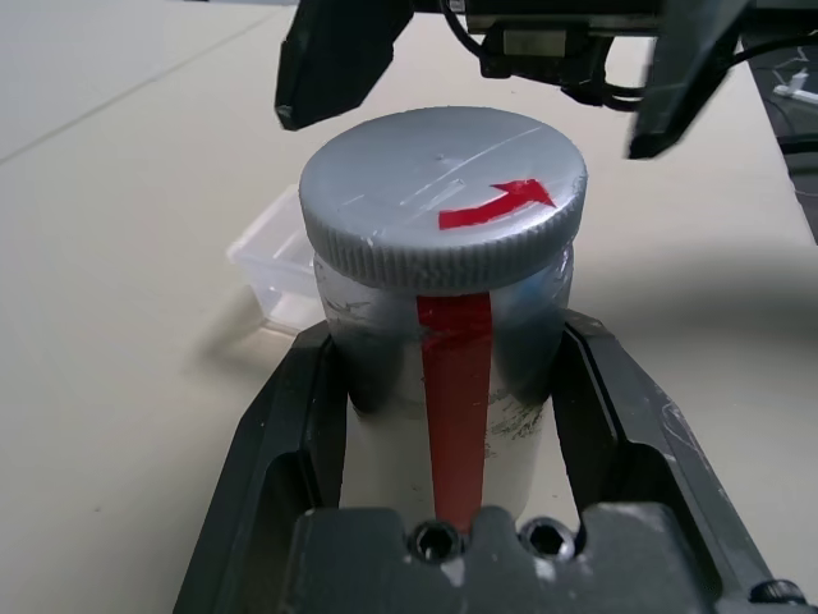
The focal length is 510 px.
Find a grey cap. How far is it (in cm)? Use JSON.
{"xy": [447, 198], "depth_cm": 8.0}
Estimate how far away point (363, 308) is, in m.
0.085
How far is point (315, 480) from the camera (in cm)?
8.2
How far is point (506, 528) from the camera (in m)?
0.060
